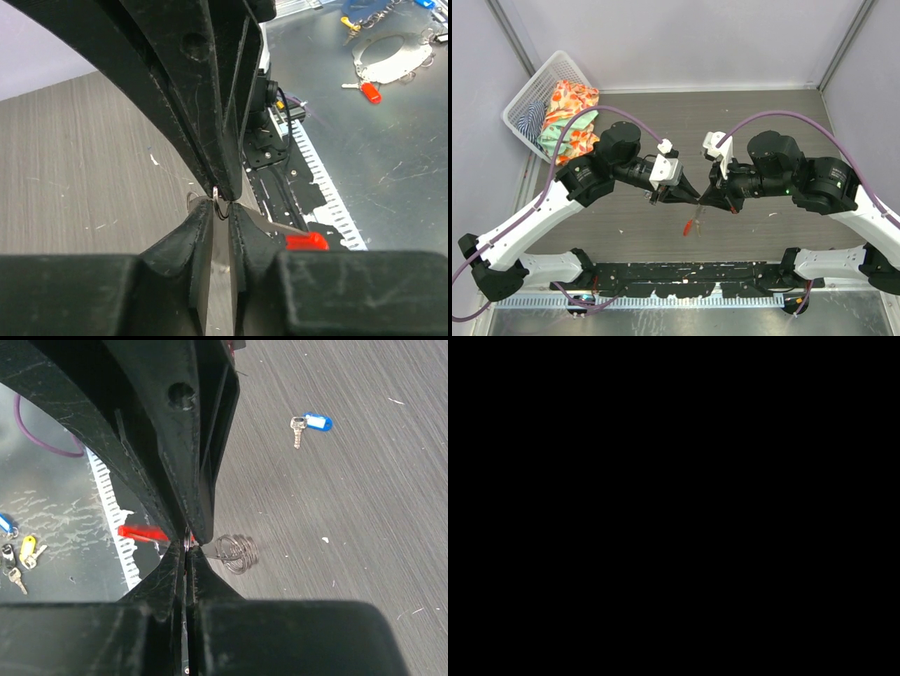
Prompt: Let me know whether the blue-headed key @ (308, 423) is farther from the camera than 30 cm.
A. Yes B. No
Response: A. Yes

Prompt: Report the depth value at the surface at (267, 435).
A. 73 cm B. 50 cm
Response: B. 50 cm

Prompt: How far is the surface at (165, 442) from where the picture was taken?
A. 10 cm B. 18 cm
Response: A. 10 cm

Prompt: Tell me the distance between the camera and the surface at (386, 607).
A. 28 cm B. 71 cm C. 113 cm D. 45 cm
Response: D. 45 cm

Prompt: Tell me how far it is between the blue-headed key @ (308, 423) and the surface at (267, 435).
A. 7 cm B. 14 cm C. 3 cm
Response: A. 7 cm

